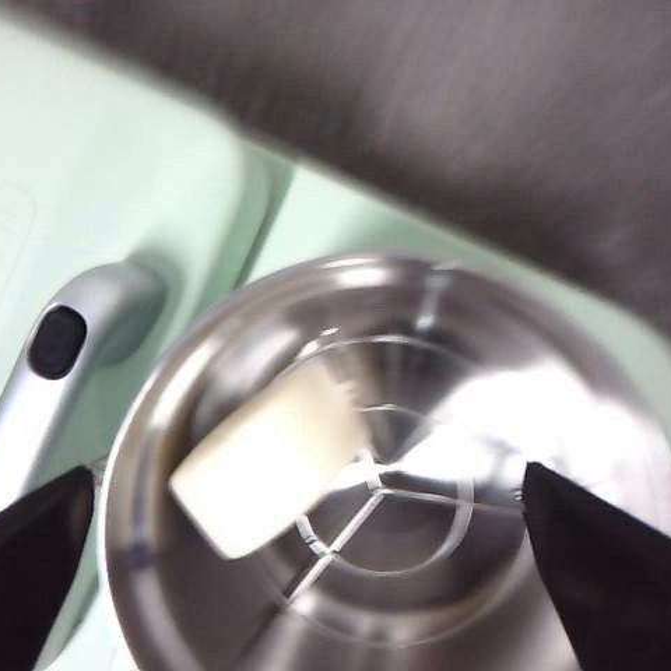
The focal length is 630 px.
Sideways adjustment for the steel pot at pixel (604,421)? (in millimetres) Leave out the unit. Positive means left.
-72
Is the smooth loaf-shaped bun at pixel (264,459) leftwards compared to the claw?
Yes
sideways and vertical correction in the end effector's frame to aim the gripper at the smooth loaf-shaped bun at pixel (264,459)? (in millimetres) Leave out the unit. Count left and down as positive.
[13, 28]
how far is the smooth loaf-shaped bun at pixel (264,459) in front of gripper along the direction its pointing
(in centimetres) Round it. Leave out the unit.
5
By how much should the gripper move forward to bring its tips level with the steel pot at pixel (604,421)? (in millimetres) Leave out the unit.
33
